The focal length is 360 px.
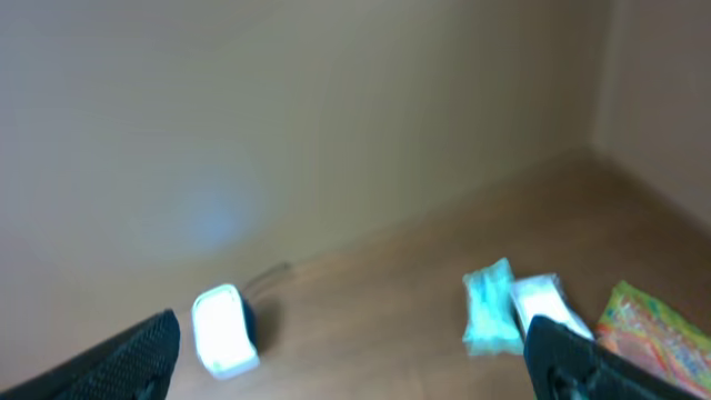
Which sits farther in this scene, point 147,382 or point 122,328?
point 122,328

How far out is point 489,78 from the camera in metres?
0.60

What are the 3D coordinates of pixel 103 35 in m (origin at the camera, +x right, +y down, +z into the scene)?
(-0.308, -0.203, 0.442)

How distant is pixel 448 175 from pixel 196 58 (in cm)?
48.0

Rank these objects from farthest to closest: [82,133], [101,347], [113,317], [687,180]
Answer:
[113,317] > [687,180] > [82,133] > [101,347]

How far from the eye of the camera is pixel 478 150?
27.03 inches

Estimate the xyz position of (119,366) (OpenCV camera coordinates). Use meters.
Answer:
(-0.046, 0.033, 0.071)

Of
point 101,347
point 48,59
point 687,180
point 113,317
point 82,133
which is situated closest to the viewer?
point 101,347

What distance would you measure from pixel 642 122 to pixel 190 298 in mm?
921

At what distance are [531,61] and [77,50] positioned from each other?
2.169ft

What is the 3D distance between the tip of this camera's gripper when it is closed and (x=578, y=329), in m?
0.50

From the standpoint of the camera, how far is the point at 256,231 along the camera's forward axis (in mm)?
692

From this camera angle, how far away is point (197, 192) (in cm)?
61.1

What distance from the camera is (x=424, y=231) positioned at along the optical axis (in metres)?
0.72

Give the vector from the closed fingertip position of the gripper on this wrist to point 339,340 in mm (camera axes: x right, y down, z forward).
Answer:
(-22, 206, 515)

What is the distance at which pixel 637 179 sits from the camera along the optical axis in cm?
64.5

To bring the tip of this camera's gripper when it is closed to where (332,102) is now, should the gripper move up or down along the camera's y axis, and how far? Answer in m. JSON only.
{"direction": "up", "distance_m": 0.185}

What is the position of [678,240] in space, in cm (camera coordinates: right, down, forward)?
(49.7, 6.4, 54.3)

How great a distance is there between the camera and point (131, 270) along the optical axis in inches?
27.02

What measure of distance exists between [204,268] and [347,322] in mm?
312

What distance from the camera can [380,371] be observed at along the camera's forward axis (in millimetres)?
550

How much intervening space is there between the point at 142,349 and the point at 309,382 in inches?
22.09

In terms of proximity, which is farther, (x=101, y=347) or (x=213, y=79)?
(x=213, y=79)

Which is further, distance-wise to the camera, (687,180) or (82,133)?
(687,180)

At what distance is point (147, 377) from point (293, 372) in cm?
57.4

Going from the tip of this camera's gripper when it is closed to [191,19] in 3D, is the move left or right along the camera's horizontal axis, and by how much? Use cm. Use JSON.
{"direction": "left", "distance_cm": 20.3}

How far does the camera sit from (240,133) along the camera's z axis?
562 millimetres
